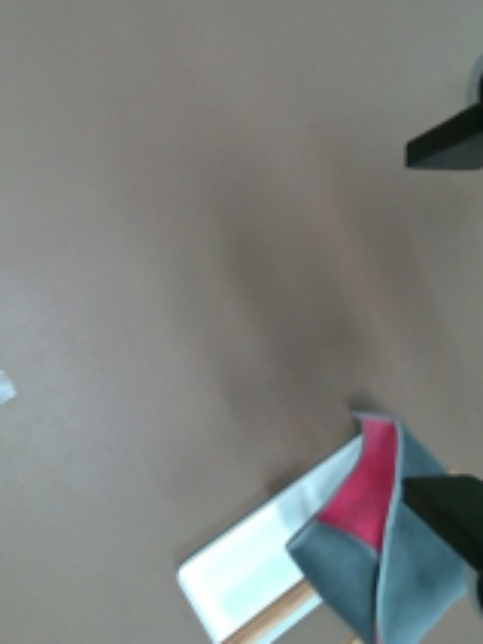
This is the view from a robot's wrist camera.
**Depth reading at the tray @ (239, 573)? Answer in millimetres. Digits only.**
499

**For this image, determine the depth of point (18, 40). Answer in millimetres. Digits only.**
461

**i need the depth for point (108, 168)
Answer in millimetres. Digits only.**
481

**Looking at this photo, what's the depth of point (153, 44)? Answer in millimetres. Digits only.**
497

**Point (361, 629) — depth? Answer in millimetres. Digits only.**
382

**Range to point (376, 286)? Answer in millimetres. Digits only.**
554

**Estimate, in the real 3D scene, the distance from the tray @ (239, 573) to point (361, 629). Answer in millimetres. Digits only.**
146

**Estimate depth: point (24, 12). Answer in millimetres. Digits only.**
464

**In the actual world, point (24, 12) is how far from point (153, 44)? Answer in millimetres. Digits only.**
124

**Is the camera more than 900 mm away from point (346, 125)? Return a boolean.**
false

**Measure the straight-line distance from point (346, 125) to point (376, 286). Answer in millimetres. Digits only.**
176

